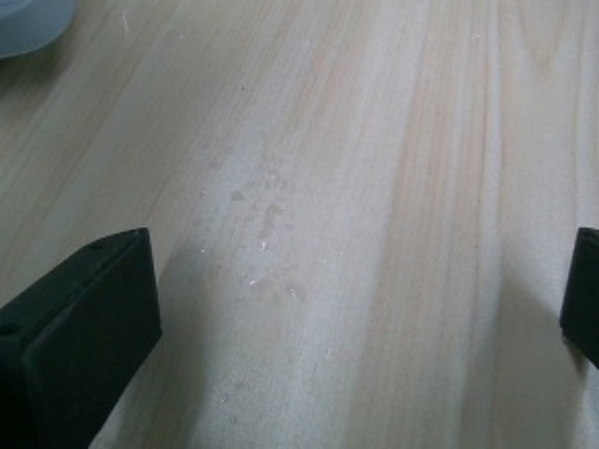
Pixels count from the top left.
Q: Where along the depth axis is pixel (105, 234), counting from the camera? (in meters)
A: Approx. 0.113 meters
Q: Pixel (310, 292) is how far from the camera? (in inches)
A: Approx. 4.1 inches
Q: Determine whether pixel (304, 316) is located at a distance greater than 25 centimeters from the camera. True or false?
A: False
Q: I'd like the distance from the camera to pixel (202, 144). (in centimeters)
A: Approx. 12.5 centimeters
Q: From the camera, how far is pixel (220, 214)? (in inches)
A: Approx. 4.5 inches
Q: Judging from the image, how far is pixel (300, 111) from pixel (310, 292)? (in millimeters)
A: Approx. 55 millimeters
